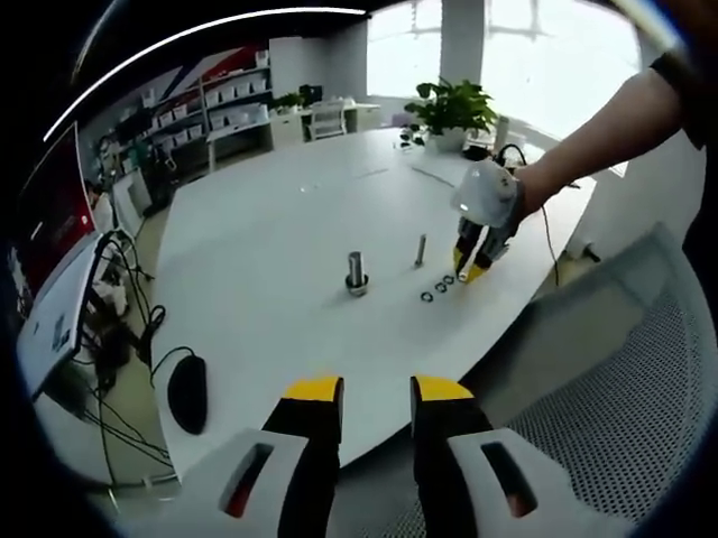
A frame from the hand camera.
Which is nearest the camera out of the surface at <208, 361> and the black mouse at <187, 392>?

Closer: the black mouse at <187, 392>

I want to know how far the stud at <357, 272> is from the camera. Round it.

The stud at <357, 272> sits about 34cm away.

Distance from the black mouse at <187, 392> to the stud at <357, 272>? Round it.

Straight line: 30cm.

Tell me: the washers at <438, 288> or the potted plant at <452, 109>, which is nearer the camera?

The washers, I think.

